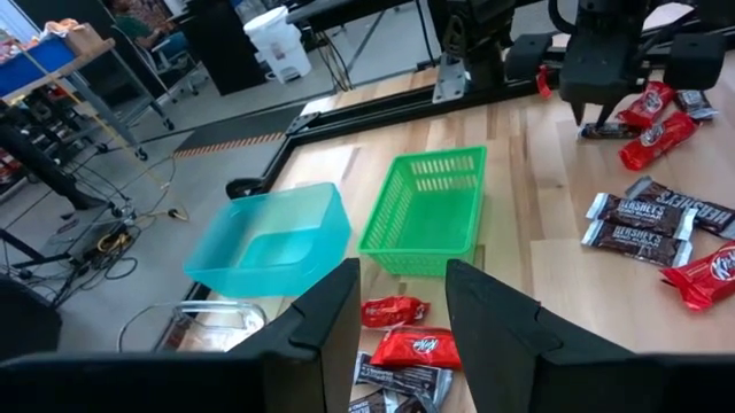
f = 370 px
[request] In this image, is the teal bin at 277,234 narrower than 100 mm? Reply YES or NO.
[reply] NO.
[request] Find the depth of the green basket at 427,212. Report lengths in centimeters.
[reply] That's 44.8 cm.
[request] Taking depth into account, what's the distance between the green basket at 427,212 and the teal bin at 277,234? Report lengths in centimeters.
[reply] That's roughly 22.2 cm.
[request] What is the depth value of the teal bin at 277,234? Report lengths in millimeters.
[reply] It's about 534 mm away.
